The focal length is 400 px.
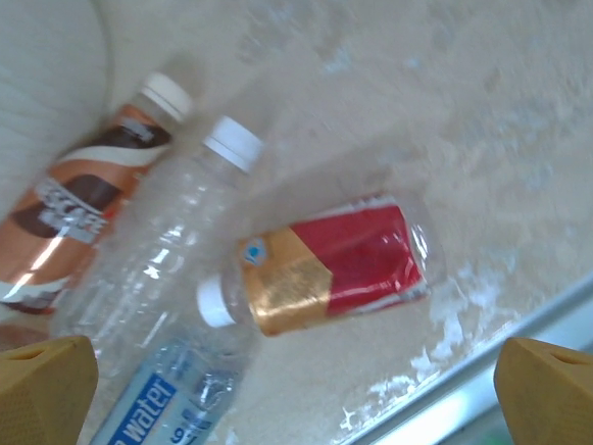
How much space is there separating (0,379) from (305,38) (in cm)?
24.8

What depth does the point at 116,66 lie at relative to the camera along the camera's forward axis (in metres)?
0.28

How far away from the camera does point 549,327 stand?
236 mm

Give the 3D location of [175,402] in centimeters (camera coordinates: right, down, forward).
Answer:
(-6.5, 9.6, 21.5)

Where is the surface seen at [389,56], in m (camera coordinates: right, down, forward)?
(0.059, -0.105, 0.252)

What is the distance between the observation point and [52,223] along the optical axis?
0.22 meters

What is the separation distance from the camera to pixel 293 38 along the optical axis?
0.859 ft

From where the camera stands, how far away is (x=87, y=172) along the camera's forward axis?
0.23 metres

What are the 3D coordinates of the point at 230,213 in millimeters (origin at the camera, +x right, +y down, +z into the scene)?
(-44, -6, 267)

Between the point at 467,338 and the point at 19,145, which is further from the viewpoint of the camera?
the point at 467,338

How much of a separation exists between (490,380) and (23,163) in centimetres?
30.4

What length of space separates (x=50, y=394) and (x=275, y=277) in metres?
0.13

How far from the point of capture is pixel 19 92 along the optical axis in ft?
0.67

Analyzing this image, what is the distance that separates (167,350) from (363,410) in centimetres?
12.5

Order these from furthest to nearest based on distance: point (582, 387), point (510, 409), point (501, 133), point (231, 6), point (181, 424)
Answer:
point (231, 6), point (501, 133), point (181, 424), point (510, 409), point (582, 387)

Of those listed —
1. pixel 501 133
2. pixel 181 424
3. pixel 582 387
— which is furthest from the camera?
pixel 501 133

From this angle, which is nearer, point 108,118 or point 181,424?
point 181,424

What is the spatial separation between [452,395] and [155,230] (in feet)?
0.70

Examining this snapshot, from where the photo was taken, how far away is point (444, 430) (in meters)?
0.24

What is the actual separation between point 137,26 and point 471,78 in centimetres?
22.9

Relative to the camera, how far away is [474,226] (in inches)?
9.59

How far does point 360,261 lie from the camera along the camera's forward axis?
19.5cm

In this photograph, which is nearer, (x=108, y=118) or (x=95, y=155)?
(x=95, y=155)
